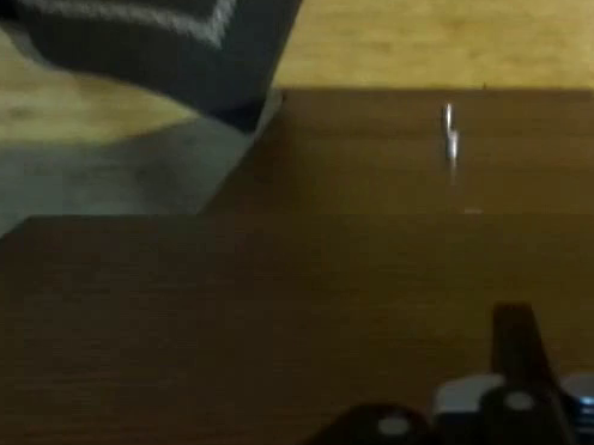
less depth (the knob at (592, 390) vs the spot at pixel (37, 322)):
the knob at (592, 390)
Euclidean distance the spot at pixel (240, 65) to the spot at pixel (289, 164):
37.5 cm
depth of the spot at pixel (86, 104):
110.7 cm
the spot at pixel (120, 206) depth from viewpoint:
114.2 cm
the spot at pixel (109, 122) to the knob at (592, 390) dist:
100.8 cm
d(the spot at pixel (370, 316), the spot at pixel (37, 322)):
9.1 cm
est. distance the spot at pixel (120, 206) to the spot at pixel (86, 104):
13.0 cm
